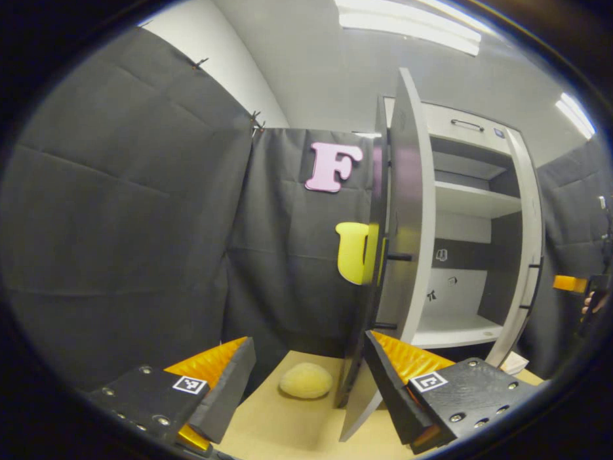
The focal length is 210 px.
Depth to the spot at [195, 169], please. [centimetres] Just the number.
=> 76.8
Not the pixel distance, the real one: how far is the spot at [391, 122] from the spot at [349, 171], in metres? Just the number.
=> 0.630
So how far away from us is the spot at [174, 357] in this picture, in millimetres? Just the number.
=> 568
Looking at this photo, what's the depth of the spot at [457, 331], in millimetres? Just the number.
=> 456
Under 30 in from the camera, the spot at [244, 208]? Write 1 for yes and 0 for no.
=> 0
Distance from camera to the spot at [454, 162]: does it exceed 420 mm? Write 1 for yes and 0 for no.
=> 1
